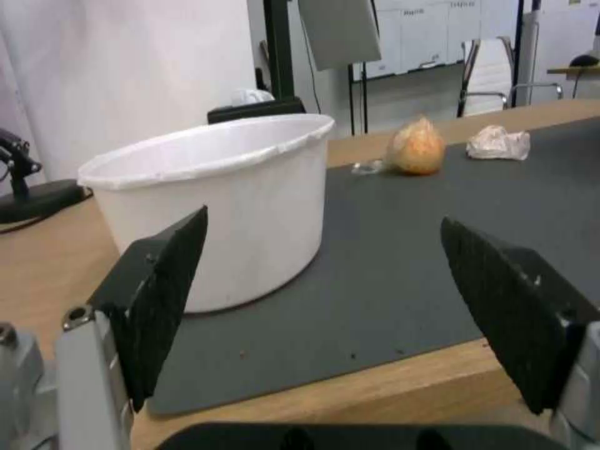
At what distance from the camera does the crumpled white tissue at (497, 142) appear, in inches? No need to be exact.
18in
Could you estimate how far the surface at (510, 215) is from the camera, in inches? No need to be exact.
12in
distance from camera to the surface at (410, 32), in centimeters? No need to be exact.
276cm
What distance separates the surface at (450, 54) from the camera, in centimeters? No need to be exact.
286cm
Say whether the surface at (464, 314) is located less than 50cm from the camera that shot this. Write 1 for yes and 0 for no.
1
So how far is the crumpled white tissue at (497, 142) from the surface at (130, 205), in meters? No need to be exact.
0.49m
